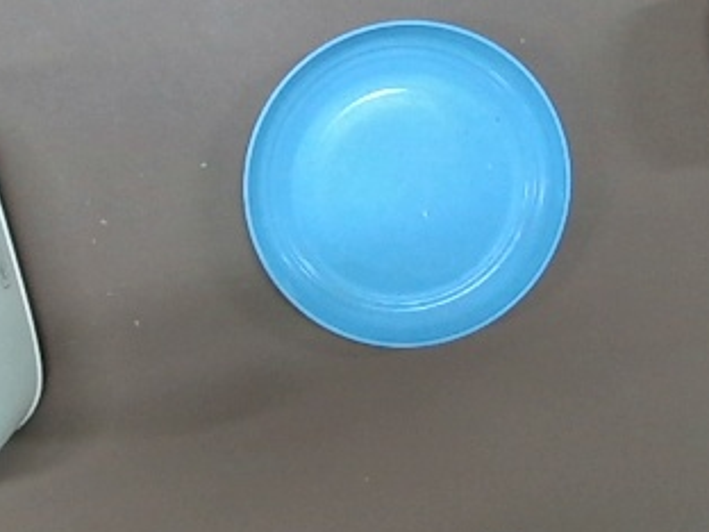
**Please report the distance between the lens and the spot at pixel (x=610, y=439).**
~610 millimeters

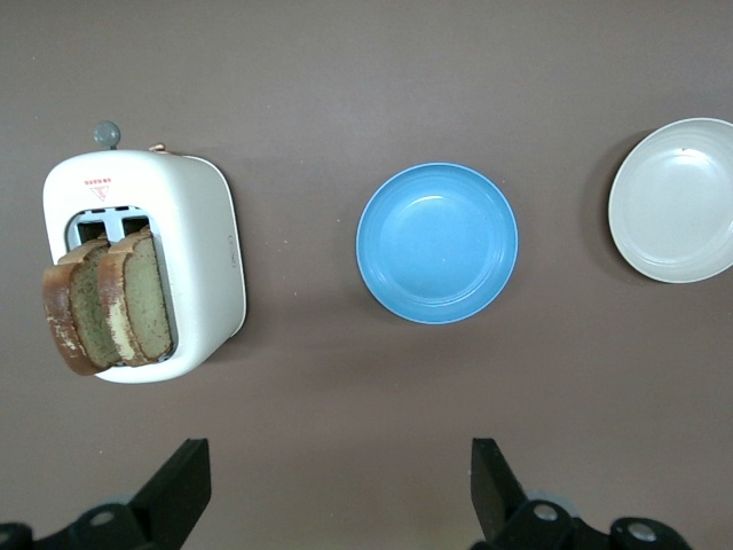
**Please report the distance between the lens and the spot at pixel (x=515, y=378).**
~606 millimeters

